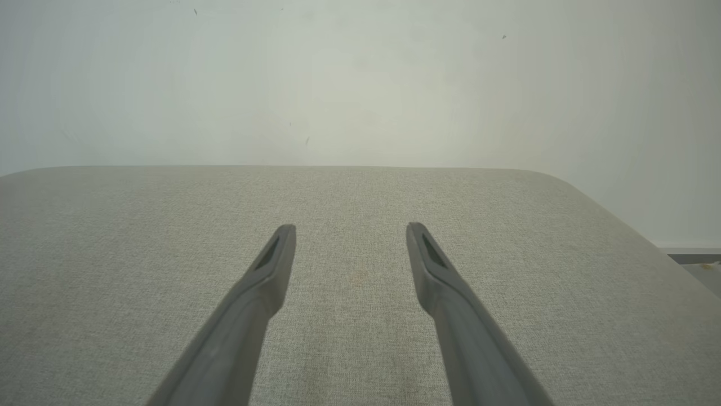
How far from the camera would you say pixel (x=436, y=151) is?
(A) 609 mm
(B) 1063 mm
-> A
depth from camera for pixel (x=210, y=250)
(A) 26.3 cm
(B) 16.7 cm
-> A
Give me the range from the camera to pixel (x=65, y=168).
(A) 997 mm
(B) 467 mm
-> B
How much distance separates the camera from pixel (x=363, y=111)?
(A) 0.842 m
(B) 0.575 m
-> B
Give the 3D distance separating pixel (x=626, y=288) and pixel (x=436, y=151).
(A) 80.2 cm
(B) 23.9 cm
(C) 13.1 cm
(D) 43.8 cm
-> D
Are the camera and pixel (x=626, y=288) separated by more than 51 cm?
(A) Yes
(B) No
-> B
